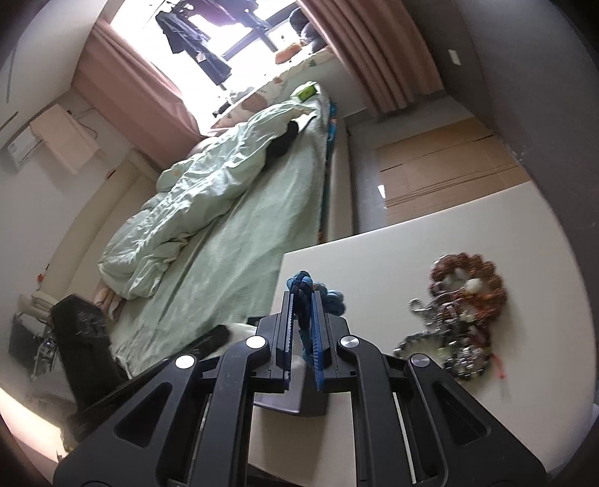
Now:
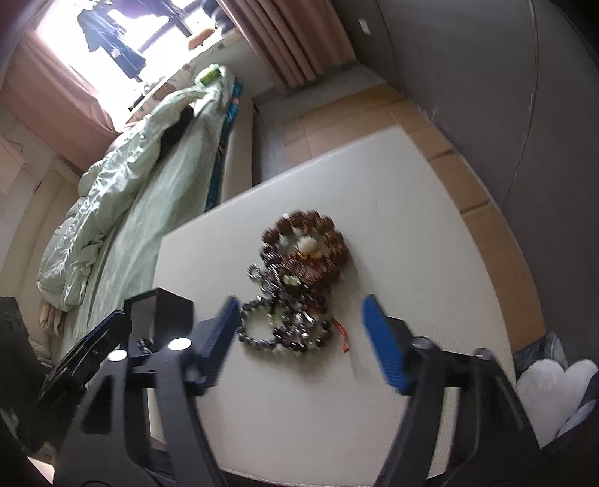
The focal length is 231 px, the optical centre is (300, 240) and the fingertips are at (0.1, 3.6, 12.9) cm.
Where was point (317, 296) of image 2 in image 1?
[484, 332]
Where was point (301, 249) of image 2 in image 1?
[469, 289]
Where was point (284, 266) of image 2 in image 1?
[456, 304]
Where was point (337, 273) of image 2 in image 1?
[498, 312]
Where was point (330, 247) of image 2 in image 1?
[495, 289]
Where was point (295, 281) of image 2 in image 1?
[469, 318]
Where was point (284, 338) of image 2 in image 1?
[452, 368]
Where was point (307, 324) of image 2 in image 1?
[472, 357]
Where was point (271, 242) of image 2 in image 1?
[437, 280]
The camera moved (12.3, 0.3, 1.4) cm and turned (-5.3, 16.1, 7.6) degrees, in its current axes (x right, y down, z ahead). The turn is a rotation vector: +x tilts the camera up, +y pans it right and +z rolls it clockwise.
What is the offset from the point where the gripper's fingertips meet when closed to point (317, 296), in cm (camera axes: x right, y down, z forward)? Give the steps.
Same point in image 1: (484, 332)
Lens distortion: too large to triangulate
Estimated depth ≈ 19.6 cm
Right of the camera ≈ 1.5 cm
Down from the camera ≈ 4.9 cm
From the fingertips = (right, down, depth) - fingertips = (1.5, 4.9, 19.6) - (0.1, 3.6, 12.9) = (1.4, 1.3, 6.7) cm
Between the fingers? no
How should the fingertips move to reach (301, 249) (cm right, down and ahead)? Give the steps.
Same point in image 1: (469, 289)
Lens distortion: too large to triangulate
Estimated depth ≈ 22.5 cm
Right of the camera = (x - centre x) · depth / focal length = (301 - 300) · 22.5 / 231 = 0.1 cm
Down from the camera = (y - centre y) · depth / focal length = (249 - 240) · 22.5 / 231 = 0.9 cm
From the fingertips = (right, down, depth) - fingertips = (0.1, 0.9, 22.5) - (0.1, 3.6, 12.9) = (0.0, -2.7, 9.6) cm
Between the fingers? no
